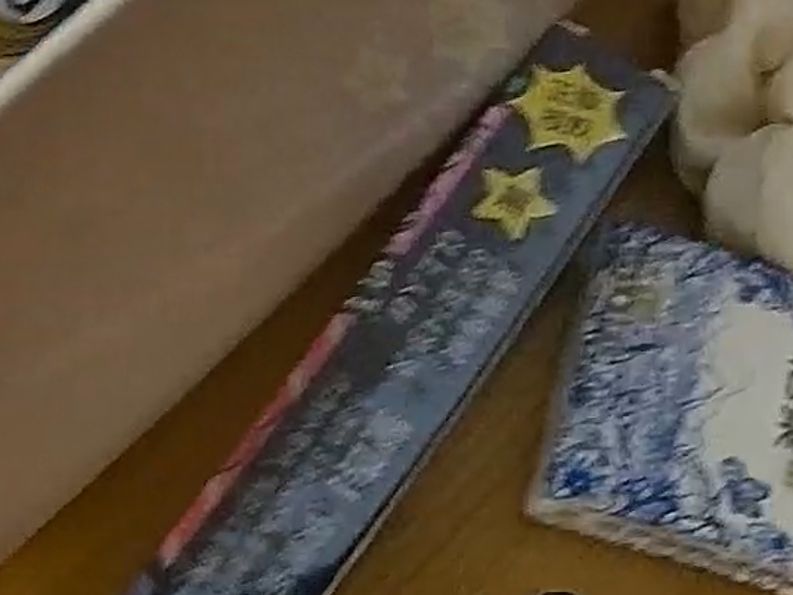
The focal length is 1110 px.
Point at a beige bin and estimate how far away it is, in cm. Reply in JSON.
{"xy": [203, 207], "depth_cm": 11.9}
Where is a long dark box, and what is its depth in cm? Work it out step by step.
Position in the image: (322, 446)
Endpoints: (257, 422), (385, 517)
Apparent size = √((385 − 257)² + (517 − 422)²) = 159 px
Actual size ≈ 2.4 cm
Depth = focal length × actual size / apparent size = 1110 × 2.4 / 159 = 16.8 cm
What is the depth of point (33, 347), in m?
0.112
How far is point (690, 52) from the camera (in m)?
0.169
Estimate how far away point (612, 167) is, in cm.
17.0
